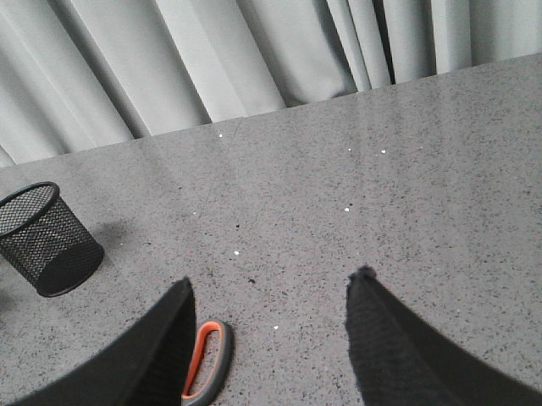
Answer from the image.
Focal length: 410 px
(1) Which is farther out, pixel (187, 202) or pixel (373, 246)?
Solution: pixel (187, 202)
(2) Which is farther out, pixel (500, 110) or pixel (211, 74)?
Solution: pixel (211, 74)
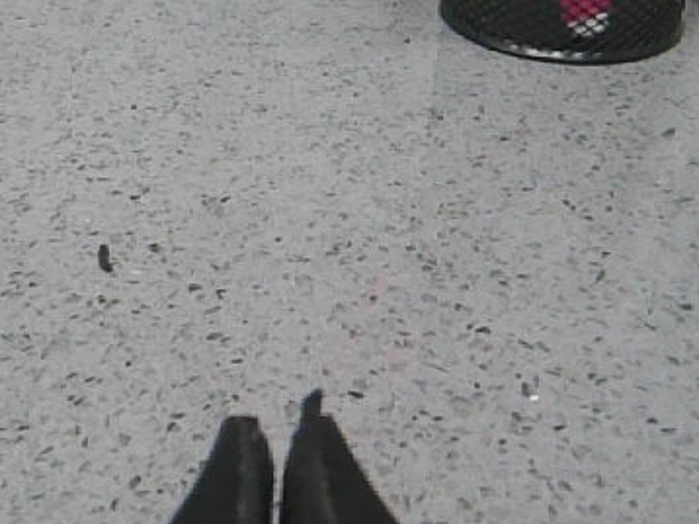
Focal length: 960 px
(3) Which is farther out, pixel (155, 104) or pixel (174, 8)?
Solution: pixel (174, 8)
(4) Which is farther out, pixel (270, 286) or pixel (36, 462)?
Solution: pixel (270, 286)
